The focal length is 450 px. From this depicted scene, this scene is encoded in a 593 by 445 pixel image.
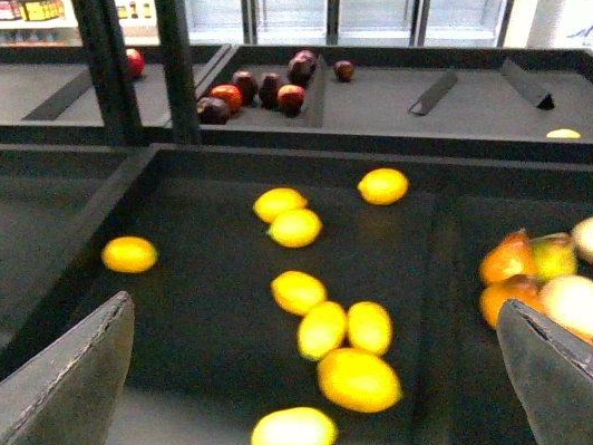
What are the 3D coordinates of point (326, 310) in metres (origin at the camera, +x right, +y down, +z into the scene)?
(0.039, 0.117, 0.594)

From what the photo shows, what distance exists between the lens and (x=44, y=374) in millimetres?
70

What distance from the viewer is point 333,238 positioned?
0.787m

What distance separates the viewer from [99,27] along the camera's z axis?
77.8 cm

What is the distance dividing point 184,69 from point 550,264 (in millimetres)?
713

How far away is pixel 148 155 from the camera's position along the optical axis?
904mm

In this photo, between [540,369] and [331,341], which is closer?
[540,369]

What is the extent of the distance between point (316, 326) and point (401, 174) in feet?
1.318

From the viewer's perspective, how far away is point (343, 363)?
0.514 m

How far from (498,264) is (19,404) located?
643 mm

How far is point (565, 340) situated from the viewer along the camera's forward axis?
0.083 meters

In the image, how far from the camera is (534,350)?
0.088 meters

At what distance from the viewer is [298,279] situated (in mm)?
643

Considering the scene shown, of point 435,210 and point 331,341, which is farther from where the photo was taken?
point 435,210

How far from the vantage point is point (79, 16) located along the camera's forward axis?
0.764m

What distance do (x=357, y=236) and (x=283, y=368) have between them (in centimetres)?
30.3

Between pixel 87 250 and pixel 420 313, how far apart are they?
20.16 inches

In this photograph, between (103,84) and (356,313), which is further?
(103,84)

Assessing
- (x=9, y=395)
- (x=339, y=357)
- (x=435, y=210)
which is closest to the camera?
(x=9, y=395)

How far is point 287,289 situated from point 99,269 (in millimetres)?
317

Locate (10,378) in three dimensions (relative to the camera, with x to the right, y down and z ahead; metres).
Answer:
(-0.046, 0.025, 0.069)

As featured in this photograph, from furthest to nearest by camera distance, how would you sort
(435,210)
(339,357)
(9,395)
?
(435,210), (339,357), (9,395)

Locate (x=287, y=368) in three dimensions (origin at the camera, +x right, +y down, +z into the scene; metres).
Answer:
(-0.012, 0.184, 0.564)
